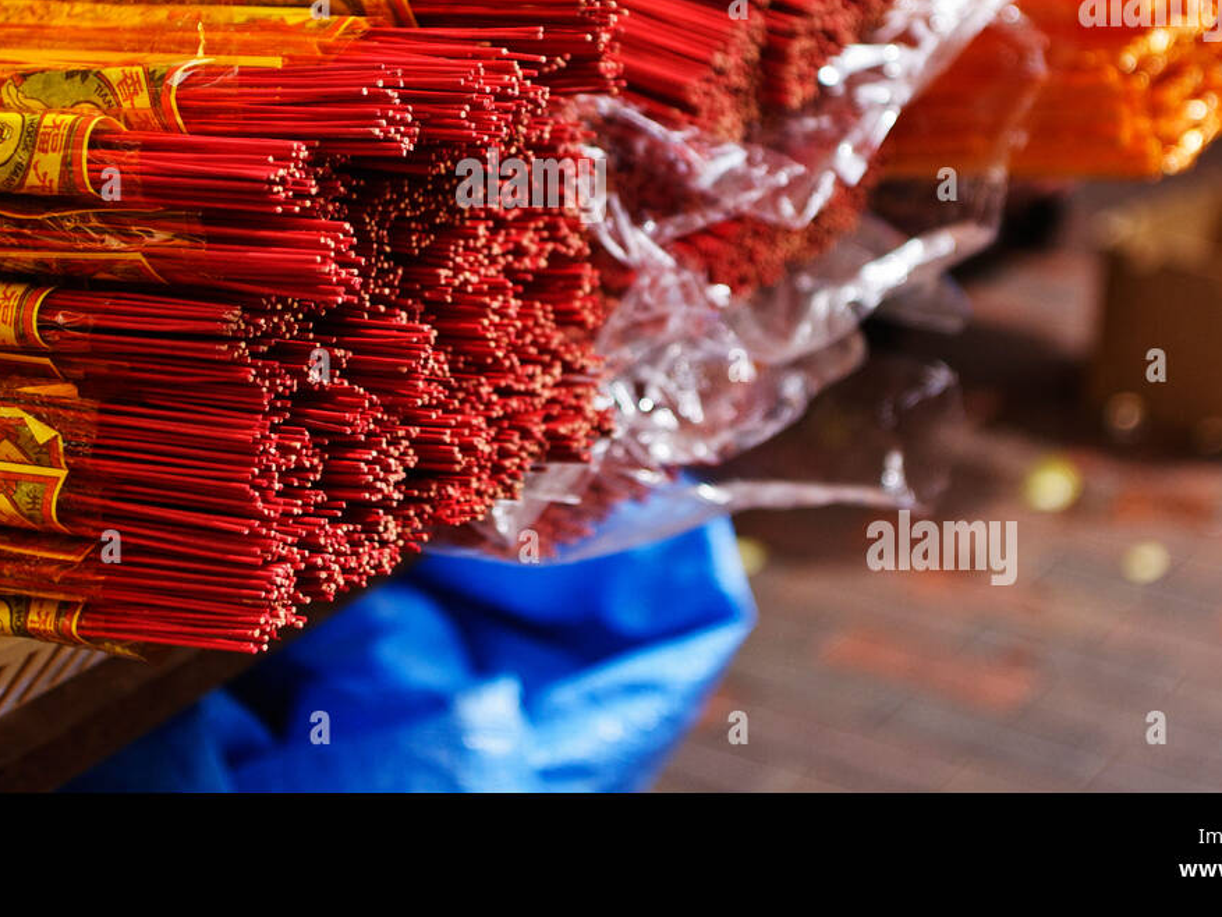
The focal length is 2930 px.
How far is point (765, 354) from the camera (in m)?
1.199
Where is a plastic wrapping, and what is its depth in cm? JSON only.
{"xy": [771, 326], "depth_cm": 121.1}
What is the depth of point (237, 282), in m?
0.951
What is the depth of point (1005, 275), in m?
2.851
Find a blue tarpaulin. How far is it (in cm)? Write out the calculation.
Location: (470, 683)
Edges: (73, 788), (753, 613)
Size in pixels = sqrt((753 - 73)^2 + (788 - 613)^2) = 702 px
Physical size: about 32.0 cm
Distance from the camera = focal length * physical size / size in pixels = 2930 * 32.0 / 702 = 133.6 cm
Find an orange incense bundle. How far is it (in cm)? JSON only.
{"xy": [1118, 24], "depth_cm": 125.9}
